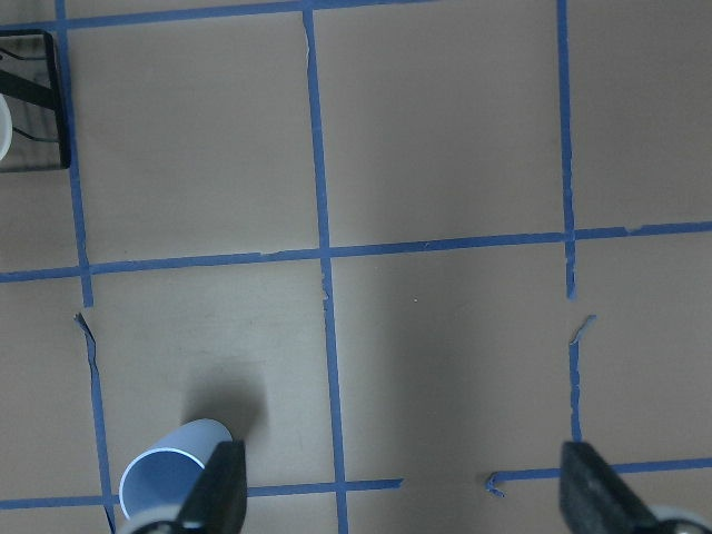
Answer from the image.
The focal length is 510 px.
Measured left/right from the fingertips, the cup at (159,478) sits 20 centimetres to the left.
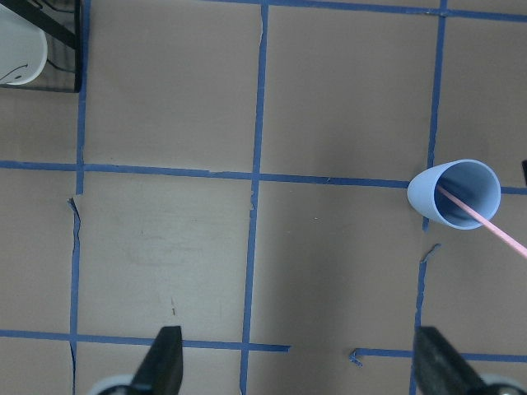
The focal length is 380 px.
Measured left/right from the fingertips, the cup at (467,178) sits 24 centimetres to the right.
